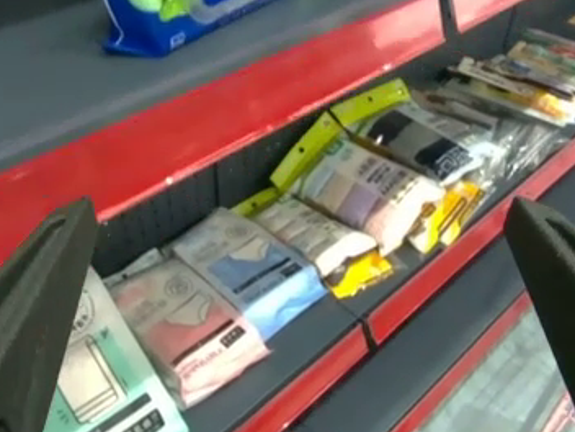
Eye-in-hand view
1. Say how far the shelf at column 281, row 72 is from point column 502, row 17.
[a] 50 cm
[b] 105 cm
b
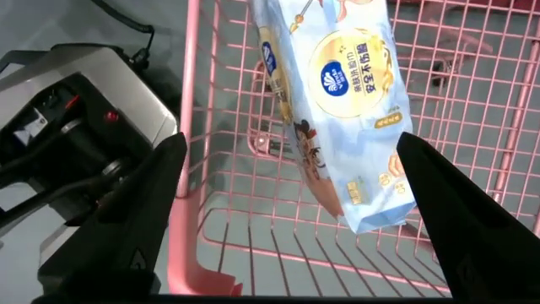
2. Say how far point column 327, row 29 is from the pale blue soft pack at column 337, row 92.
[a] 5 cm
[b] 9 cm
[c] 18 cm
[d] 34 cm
a
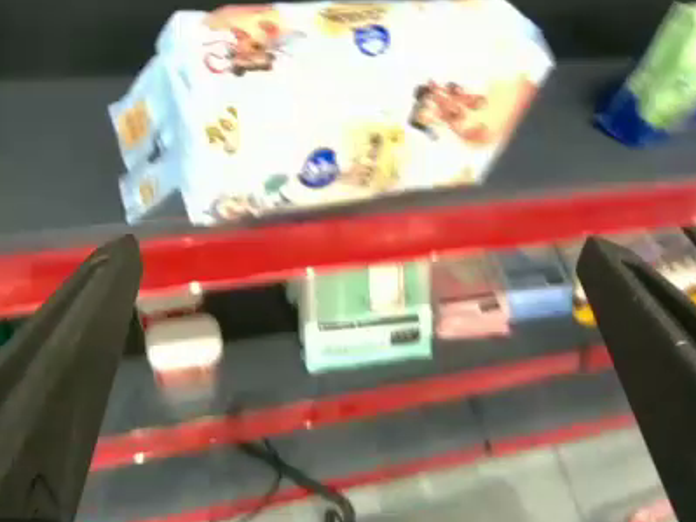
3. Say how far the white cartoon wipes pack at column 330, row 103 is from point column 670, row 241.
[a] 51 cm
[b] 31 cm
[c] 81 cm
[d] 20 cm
c
